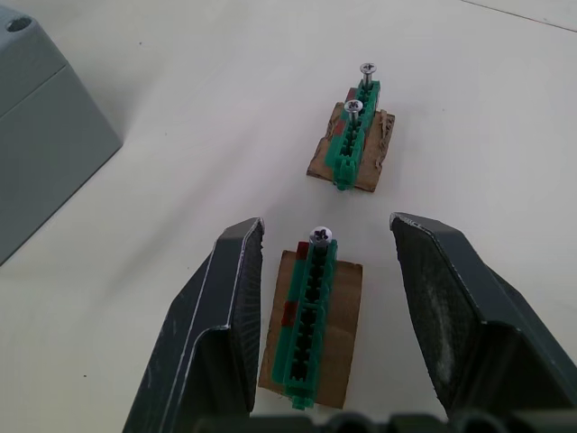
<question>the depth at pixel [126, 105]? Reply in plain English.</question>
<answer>Measured from the camera, pixel [126, 105] is 160 mm away.</answer>
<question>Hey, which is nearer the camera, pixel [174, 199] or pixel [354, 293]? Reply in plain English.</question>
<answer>In the comparison between pixel [174, 199] and pixel [354, 293], the closer to the camera is pixel [354, 293].</answer>
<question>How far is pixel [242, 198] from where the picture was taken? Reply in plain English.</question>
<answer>Pixel [242, 198] appears at a camera distance of 131 mm.</answer>
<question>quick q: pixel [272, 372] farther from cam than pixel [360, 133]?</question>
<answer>no</answer>
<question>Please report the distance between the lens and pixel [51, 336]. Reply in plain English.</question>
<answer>The depth of pixel [51, 336] is 109 mm.</answer>
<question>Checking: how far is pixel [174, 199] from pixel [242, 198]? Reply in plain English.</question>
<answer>Taking depth into account, pixel [174, 199] and pixel [242, 198] are 26 mm apart.</answer>
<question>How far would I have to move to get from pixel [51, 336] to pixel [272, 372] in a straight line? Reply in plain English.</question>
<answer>Pixel [272, 372] lies at a distance from pixel [51, 336] of about 72 mm.</answer>
